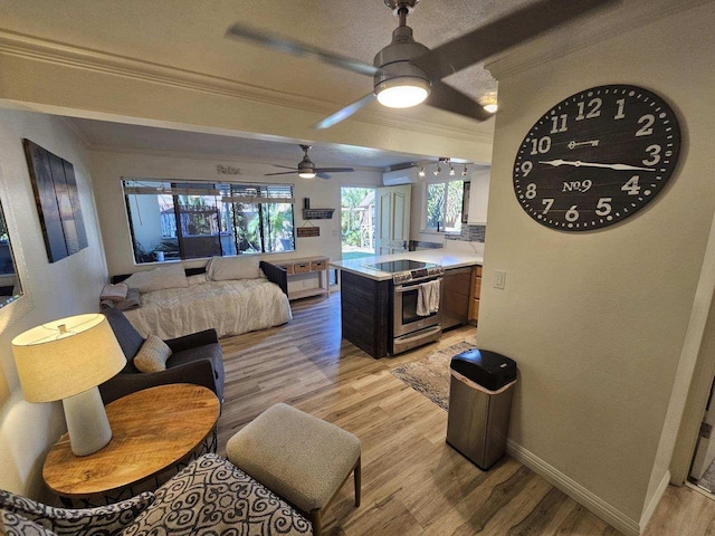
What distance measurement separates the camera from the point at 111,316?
83.3 inches

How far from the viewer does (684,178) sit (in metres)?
1.19

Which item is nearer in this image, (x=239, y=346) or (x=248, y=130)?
(x=248, y=130)

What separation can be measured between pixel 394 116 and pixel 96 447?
9.36 feet

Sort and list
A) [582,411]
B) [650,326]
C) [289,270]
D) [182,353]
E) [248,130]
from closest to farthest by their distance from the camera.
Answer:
1. [650,326]
2. [582,411]
3. [248,130]
4. [182,353]
5. [289,270]

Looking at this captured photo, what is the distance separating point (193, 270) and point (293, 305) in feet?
5.39

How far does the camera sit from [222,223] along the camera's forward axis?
4.82m

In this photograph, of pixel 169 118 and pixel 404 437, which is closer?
pixel 169 118

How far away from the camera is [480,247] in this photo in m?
4.50

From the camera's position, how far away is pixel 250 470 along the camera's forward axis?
143 centimetres

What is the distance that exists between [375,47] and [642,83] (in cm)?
119

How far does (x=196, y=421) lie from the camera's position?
59.5 inches

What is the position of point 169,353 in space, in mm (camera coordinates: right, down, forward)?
(-1541, 700, 2424)

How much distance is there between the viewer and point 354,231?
847 cm

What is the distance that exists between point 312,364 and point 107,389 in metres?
1.77

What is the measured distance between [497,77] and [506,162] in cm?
50

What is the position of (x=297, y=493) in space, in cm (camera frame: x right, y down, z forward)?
(-26, 99, 130)

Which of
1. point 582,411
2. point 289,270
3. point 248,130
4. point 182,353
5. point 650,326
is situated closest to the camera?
point 650,326

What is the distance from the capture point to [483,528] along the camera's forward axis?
60.9 inches

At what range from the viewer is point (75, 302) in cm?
236

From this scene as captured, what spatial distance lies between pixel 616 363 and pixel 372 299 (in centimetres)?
205

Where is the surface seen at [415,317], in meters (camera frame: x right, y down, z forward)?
(0.66, 0.57, 3.39)

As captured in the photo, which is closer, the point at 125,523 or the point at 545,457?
the point at 125,523
